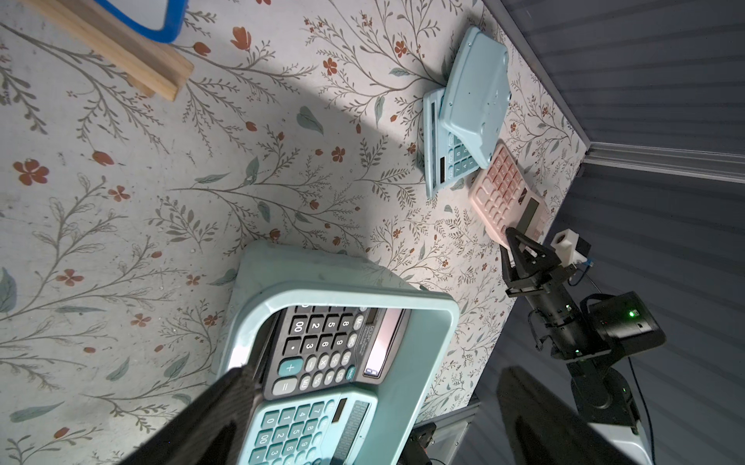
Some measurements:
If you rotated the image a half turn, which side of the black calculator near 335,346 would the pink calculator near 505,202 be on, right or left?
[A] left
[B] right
[A]
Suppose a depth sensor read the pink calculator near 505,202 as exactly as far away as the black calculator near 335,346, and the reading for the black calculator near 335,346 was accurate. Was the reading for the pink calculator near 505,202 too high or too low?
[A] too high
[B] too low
[B]
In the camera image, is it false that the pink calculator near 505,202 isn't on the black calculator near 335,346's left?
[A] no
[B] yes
[A]
